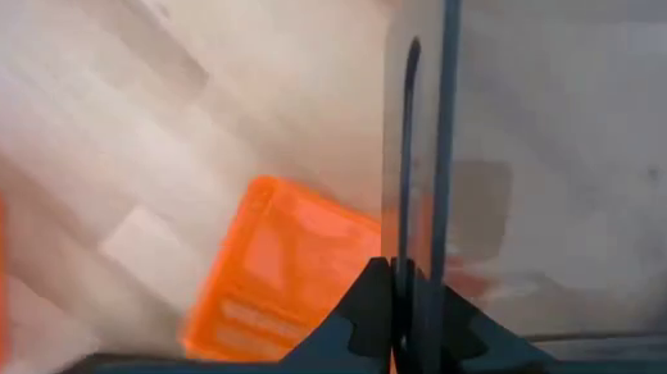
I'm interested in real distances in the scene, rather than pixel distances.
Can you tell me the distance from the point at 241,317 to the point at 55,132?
0.560 ft

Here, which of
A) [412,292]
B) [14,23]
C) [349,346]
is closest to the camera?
[349,346]

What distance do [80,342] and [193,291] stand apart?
86 millimetres

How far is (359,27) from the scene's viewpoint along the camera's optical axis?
0.276 m

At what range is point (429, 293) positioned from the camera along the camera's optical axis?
0.072m

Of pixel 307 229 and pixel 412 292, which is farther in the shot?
pixel 307 229

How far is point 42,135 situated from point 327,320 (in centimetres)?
27.8

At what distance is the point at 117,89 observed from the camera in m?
0.271

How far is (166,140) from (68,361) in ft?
0.566

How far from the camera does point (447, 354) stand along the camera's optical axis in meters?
0.061

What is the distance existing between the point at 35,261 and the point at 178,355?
0.114 meters

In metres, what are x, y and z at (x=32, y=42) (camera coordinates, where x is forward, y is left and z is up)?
(0.264, 0.182, 0.087)

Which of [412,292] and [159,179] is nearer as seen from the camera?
[412,292]

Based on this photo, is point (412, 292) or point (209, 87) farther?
point (209, 87)

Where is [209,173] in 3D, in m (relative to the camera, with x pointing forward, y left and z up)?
(0.283, 0.082, 0.009)

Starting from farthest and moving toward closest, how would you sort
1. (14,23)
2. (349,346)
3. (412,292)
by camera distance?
1. (14,23)
2. (412,292)
3. (349,346)

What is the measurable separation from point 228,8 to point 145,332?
0.747ft

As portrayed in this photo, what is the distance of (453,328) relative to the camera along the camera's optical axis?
0.065 meters

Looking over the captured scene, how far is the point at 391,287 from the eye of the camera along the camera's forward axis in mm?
86

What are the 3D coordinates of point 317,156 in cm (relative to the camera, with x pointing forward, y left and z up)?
(28.7, 1.1, 2.0)

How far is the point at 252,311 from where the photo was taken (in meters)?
0.300

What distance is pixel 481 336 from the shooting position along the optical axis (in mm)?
62

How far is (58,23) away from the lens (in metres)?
0.263
